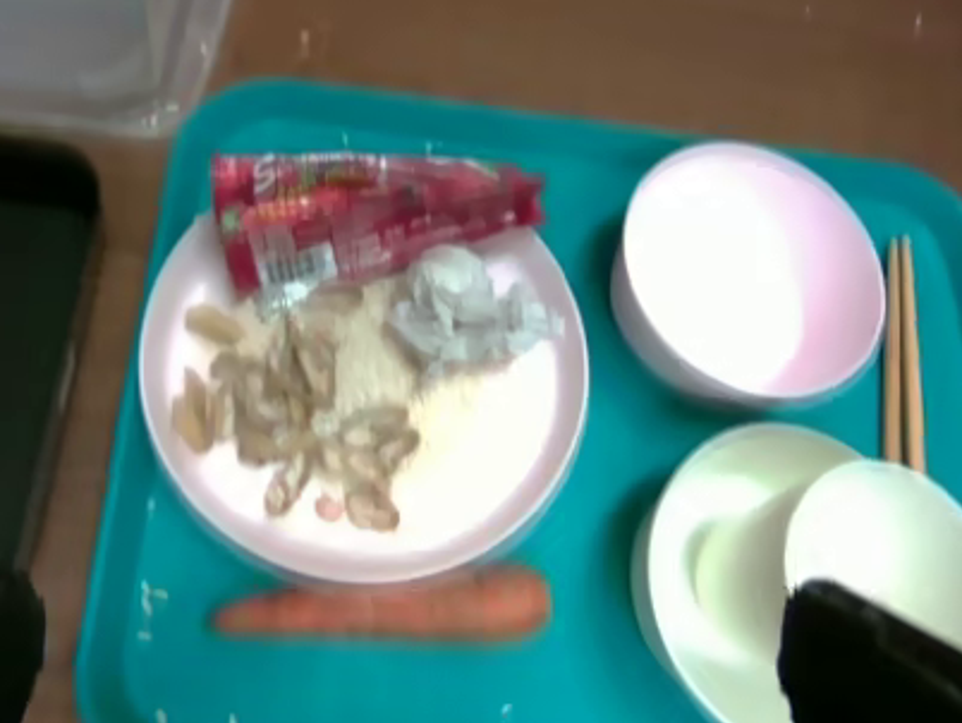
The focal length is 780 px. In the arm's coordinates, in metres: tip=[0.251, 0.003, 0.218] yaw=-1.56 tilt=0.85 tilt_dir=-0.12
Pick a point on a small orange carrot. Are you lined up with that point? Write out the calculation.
Small orange carrot: pixel (374, 604)
Spot straight below the gripper: (326, 631)
Error right in the image: about 0.017 m
Error up in the image: about 0.010 m
Image right, in the arm's axes = (cos(yaw), sin(yaw)) = (cos(-1.56), sin(-1.56)) = (0.011, -1.000)
Image up, in the arm's axes = (-sin(yaw), cos(yaw)) = (1.000, 0.011)
Move = error right * image right + error up * image up = 0.017 * (0.011, -1.000) + 0.010 * (1.000, 0.011) = (0.010, -0.017) m
Target = tip + move = (0.251, 0.003) + (0.010, -0.017) = (0.261, -0.014) m
Distance to move = sqrt(0.010^2 + (-0.017)^2) = 0.01972 m
Lined up (within 0.02 m)? 0.01972 < 0.02, so yes
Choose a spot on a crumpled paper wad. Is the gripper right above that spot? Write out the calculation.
Crumpled paper wad: pixel (467, 312)
Spot straight below the gripper: (326, 631)
Error right in the image: about 0.049 m
Error up in the image: about 0.120 m
Image right, in the arm's axes = (cos(yaw), sin(yaw)) = (cos(-1.56), sin(-1.56)) = (0.011, -1.000)
Image up, in the arm's axes = (-sin(yaw), cos(yaw)) = (1.000, 0.011)
Move = error right * image right + error up * image up = 0.049 * (0.011, -1.000) + 0.120 * (1.000, 0.011) = (0.121, -0.048) m
Target = tip + move = (0.251, 0.003) + (0.121, -0.048) = (0.372, -0.045) m
Distance to move = sqrt(0.121^2 + (-0.048)^2) = 0.130 m
Lined up (within 0.02 m)? 0.130 >= 0.02, so no
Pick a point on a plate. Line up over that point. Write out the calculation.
Plate: pixel (513, 448)
Spot straight below the gripper: (326, 631)
Error right in the image: about 0.077 m
Error up in the image: about 0.074 m
Image right, in the arm's axes = (cos(yaw), sin(yaw)) = (cos(-1.56), sin(-1.56)) = (0.011, -1.000)
Image up, in the arm's axes = (-sin(yaw), cos(yaw)) = (1.000, 0.011)
Move = error right * image right + error up * image up = 0.077 * (0.011, -1.000) + 0.074 * (1.000, 0.011) = (0.075, -0.076) m
Target = tip + move = (0.251, 0.003) + (0.075, -0.076) = (0.326, -0.073) m
Distance to move = sqrt(0.075^2 + (-0.076)^2) = 0.107 m
Lined up already (within 0.02 m)? 0.107 >= 0.02, so no
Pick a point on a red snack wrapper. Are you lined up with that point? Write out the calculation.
Red snack wrapper: pixel (362, 211)
Spot straight below the gripper: (326, 631)
Error right in the image: about 0.006 m
Error up in the image: about 0.162 m
Image right, in the arm's axes = (cos(yaw), sin(yaw)) = (cos(-1.56), sin(-1.56)) = (0.011, -1.000)
Image up, in the arm's axes = (-sin(yaw), cos(yaw)) = (1.000, 0.011)
Move = error right * image right + error up * image up = 0.006 * (0.011, -1.000) + 0.162 * (1.000, 0.011) = (0.162, -0.004) m
Target = tip + move = (0.251, 0.003) + (0.162, -0.004) = (0.413, -0.001) m
Distance to move = sqrt(0.162^2 + (-0.004)^2) = 0.162 m
Lined up (within 0.02 m)? 0.162 >= 0.02, so no
